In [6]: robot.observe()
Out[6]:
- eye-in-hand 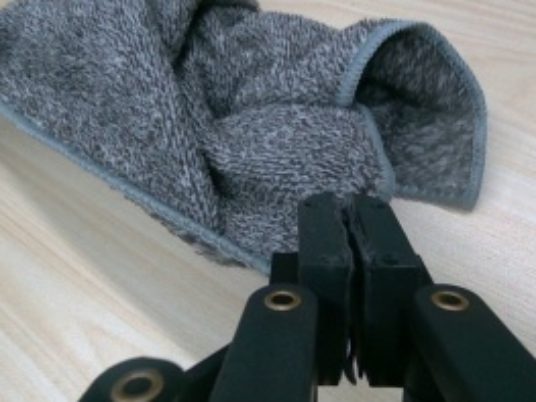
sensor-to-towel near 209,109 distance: 20.1 cm
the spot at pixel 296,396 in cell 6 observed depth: 5.2 cm
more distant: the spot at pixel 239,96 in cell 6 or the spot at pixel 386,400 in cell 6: the spot at pixel 239,96 in cell 6
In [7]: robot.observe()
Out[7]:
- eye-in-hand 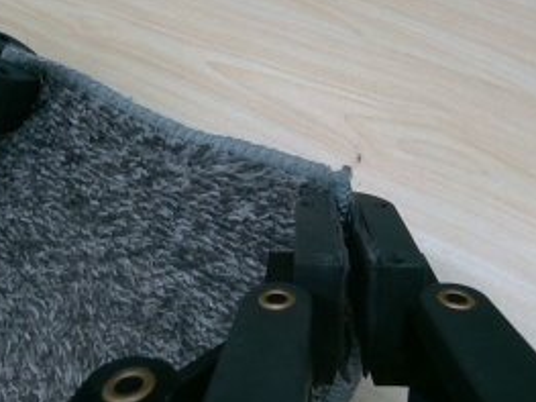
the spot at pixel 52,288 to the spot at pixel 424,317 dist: 9.9 cm
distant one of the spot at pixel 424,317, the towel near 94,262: the towel near 94,262
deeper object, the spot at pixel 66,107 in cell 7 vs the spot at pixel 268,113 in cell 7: the spot at pixel 268,113 in cell 7
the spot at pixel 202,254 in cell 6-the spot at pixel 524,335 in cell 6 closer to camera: the spot at pixel 524,335 in cell 6
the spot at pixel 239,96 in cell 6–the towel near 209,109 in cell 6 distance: 1.5 cm
